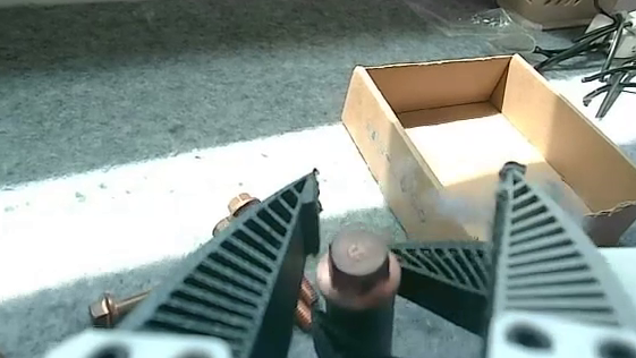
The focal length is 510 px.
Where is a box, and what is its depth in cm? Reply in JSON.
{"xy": [552, 126], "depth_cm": 38.9}
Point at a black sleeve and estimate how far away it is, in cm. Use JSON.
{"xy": [357, 327], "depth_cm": 12.5}
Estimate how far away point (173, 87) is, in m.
0.380
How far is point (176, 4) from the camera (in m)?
0.470
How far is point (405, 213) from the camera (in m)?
0.312
